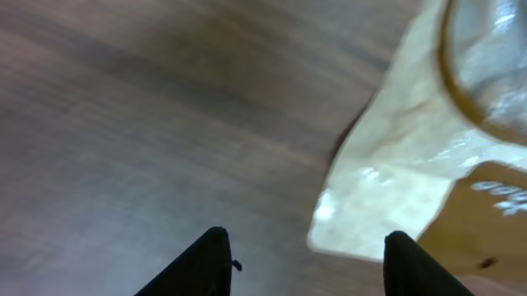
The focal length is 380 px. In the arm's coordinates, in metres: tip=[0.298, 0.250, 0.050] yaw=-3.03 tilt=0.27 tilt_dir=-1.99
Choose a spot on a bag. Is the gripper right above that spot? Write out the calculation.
Bag: at (511, 157)
Where the gripper would land: (291, 171)
Gap right in the picture ≈ 0.092 m
Gap up in the picture ≈ 0.003 m
Picture right, in the arm's axes = (cos(yaw), sin(yaw)) = (cos(-3.03), sin(-3.03)) = (-0.994, -0.111)
Picture up, in the arm's axes = (-sin(yaw), cos(yaw)) = (0.111, -0.994)
Move = gap right × picture right + gap up × picture up = 0.092 × (-0.994, -0.111) + 0.003 × (0.111, -0.994) = (-0.091, -0.013) m
Goal = tip + move = (0.298, 0.250) + (-0.091, -0.013) = (0.207, 0.237) m
Length of the move = √((-0.091)² + (-0.013)²) = 0.092 m
Lined up (within 0.02 m)? 0.092 ≥ 0.02, so no
